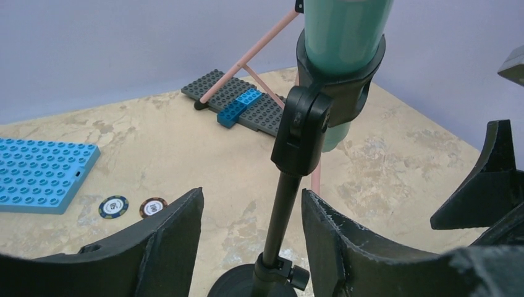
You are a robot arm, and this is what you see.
is the poker chip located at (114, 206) less than 8 cm across
(yes/no)
Answer:
Yes.
left or right: which way should the poker chip move to be centred horizontally in the shot?
Answer:
Right.
